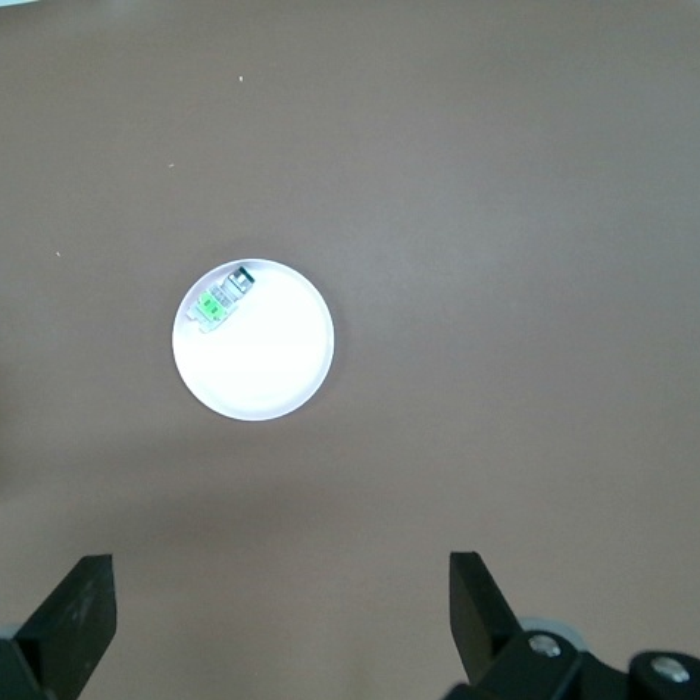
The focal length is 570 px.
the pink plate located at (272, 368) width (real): 7.3 in.
